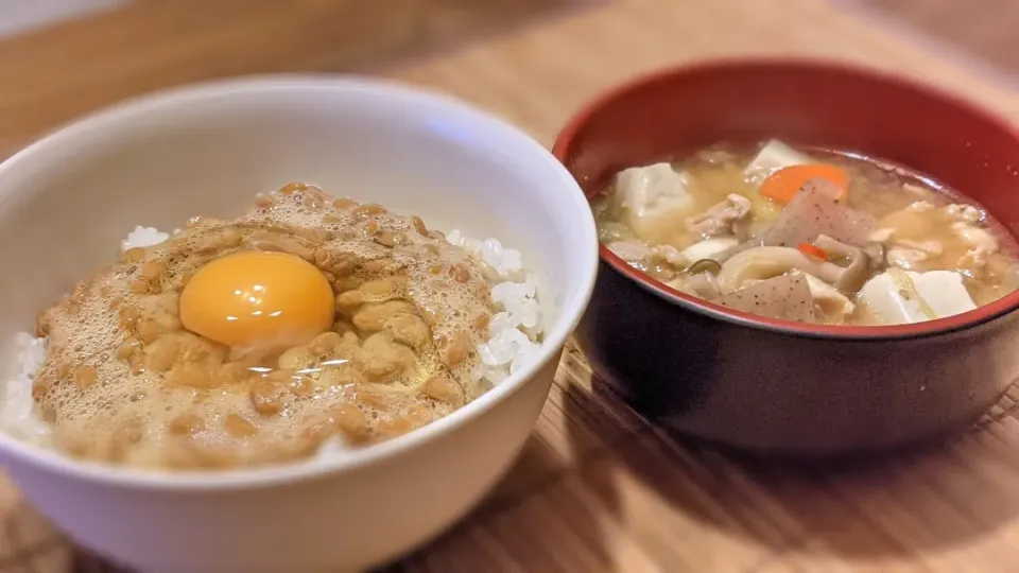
Along the camera's viewing axis, the sliced carrot at [799, 177] is 0.40 m out.
The tofu cube at [911, 288] sits 0.35 m from the camera.
The estimated length of the raw egg yolk at [258, 300] is 0.03 m.
In the real world, the longest dimension of the mushroom piece at [795, 262] is about 0.04 m.
